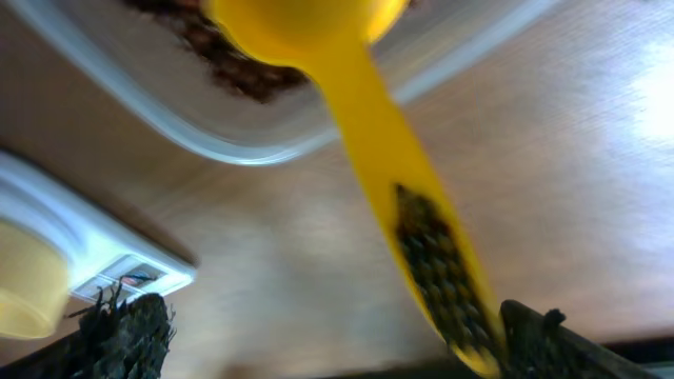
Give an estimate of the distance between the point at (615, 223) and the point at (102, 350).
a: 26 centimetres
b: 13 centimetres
a
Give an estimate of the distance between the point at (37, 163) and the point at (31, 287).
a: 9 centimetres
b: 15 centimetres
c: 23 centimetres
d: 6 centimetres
a
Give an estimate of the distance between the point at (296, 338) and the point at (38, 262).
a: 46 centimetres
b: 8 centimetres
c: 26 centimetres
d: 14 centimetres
c
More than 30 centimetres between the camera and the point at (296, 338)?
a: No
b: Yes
b
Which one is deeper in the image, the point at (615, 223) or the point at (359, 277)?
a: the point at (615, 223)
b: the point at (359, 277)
b
